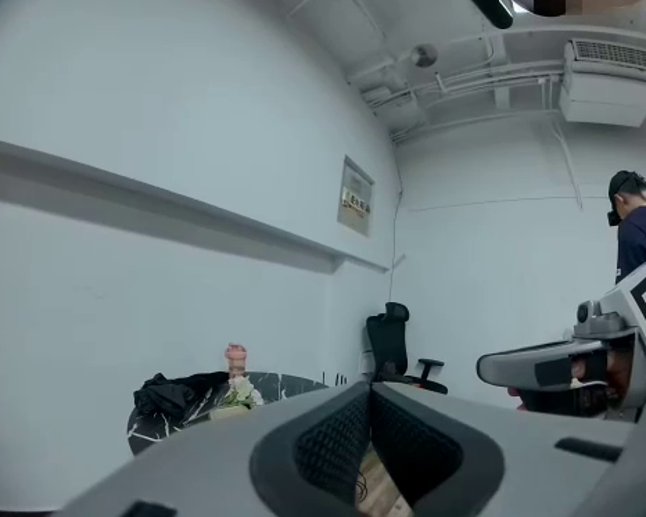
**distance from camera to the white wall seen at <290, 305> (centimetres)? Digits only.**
127

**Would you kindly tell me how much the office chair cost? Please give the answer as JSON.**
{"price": null, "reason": "The photo doesn't show what the chair cost, so I can't tell."}

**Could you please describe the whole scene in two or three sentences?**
The view looks across a room with plain white walls, exposed pipes along the ceiling and a white air-conditioning unit at the upper right. A dark table with white veining holds black fabric, a pink object and some pale flowers, and a black office chair stands near the corner. A person wearing a dark cap and dark top is partly visible on the right, and the gripper's grey body and dark pads fill the foreground.

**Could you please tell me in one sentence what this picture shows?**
It shows a white-walled room seen from a gripper's camera, with the gripper's dark-padded jaws in front, a dark table and an office chair beyond them, and a person in a cap at the right edge.

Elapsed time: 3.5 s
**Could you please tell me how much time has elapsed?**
The elapsed time is 3.5 seconds.

